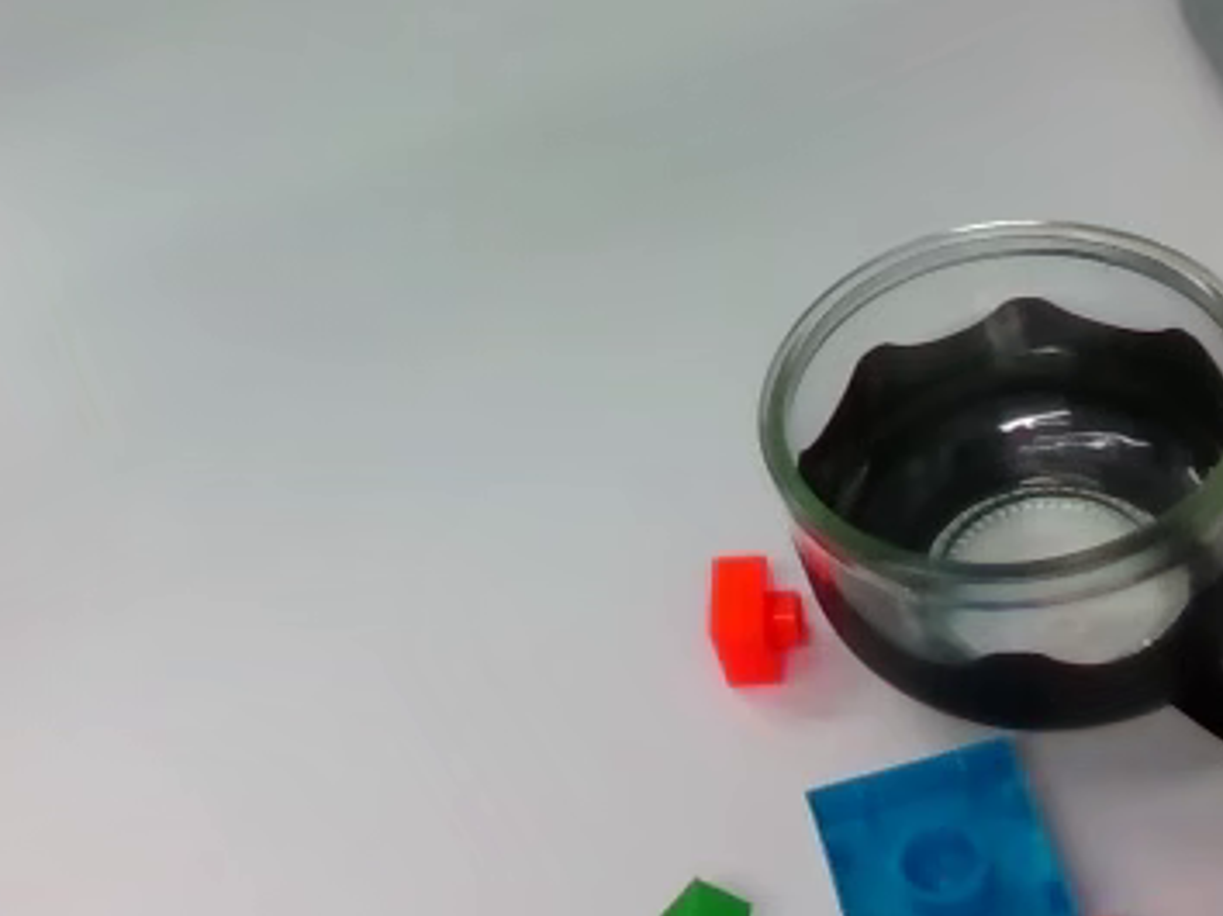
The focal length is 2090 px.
How far should the red block at [758, 613] move left/right, up/down and forward/back, in the camera's frame, to reach where the teacup at [1024, 478] is?
A. 5 centimeters left, then 2 centimeters down, then 1 centimeter forward B. 5 centimeters left, then 2 centimeters up, then 1 centimeter forward C. 5 centimeters right, then 2 centimeters down, then 1 centimeter forward D. 5 centimeters right, then 2 centimeters up, then 1 centimeter forward
D
Is the red block at [758, 613] too wide for the robot's fingers, which open to 3 centimeters?
A. Yes B. No
B
Keeping the blue block at [944, 852] where it is, which way must the red block at [758, 613] be moved to reach it, right or left?
A. right B. left
A
Looking from the blue block at [944, 852] in the image, is the teacup up or down?
A. down B. up
B
